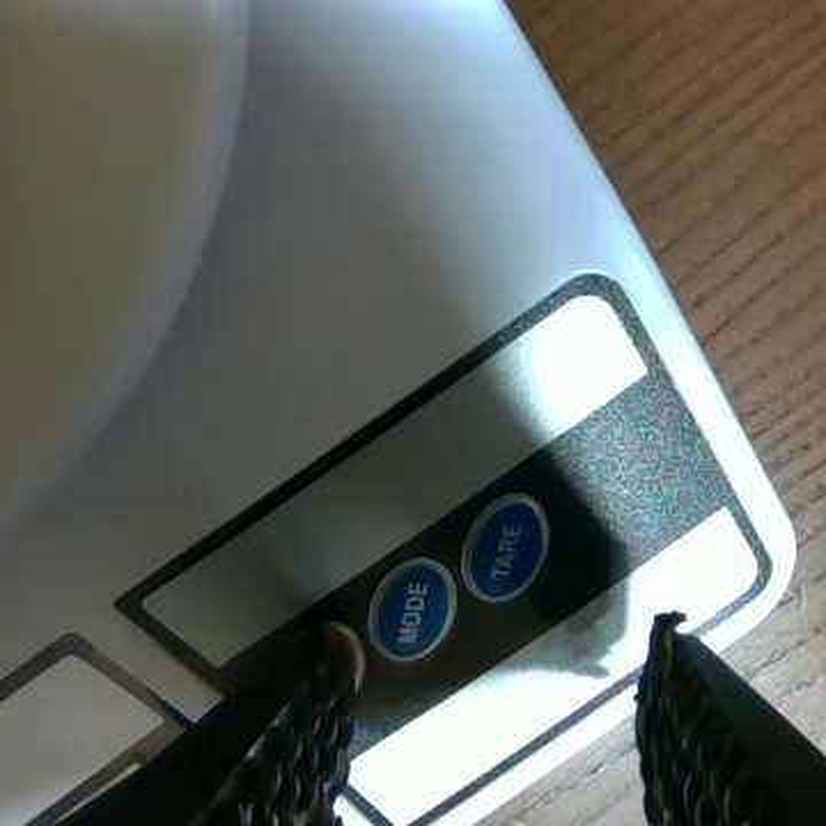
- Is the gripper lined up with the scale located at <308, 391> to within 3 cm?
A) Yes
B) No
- B
